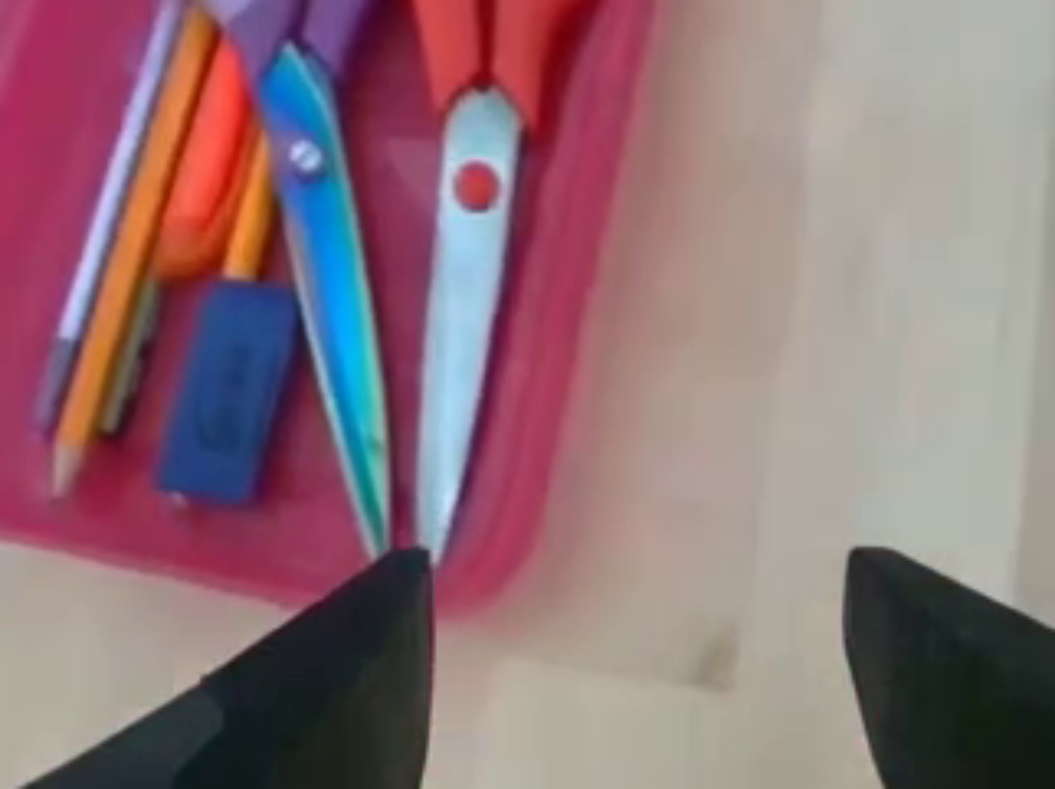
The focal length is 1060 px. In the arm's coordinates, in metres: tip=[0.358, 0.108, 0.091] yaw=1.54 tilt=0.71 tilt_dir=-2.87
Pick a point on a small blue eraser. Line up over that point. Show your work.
Small blue eraser: pixel (221, 391)
Spot straight below the gripper: (735, 675)
Gap right in the image ≈ -0.105 m
Gap up in the image ≈ 0.061 m
Image right, in the arm's axes = (cos(yaw), sin(yaw)) = (cos(1.54), sin(1.54)) = (0.031, 1.000)
Image up, in the arm's axes = (-sin(yaw), cos(yaw)) = (-1.000, 0.031)
Move = gap right × image right + gap up × image up = -0.105 × (0.031, 1.000) + 0.061 × (-1.000, 0.031) = (-0.064, -0.103) m
Target = tip + move = (0.358, 0.108) + (-0.064, -0.103) = (0.294, 0.005) m
Distance to move = √((-0.064)² + (-0.103)²) = 0.121 m
Lined up already (within 0.02 m)? 0.121 ≥ 0.02, so no
